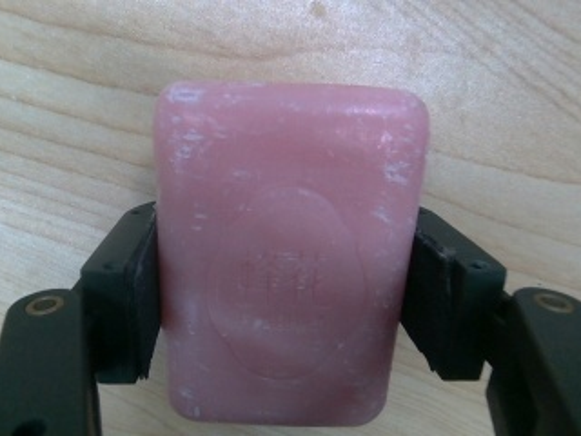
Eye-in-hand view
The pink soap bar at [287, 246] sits 0.071 m from the camera.
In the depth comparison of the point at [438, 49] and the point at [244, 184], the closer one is the point at [244, 184].
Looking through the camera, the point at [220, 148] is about 0.065 m away.
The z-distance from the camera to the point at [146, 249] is 0.071 m.
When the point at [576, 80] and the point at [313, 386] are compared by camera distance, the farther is the point at [576, 80].
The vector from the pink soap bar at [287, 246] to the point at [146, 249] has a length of 0.026 m.
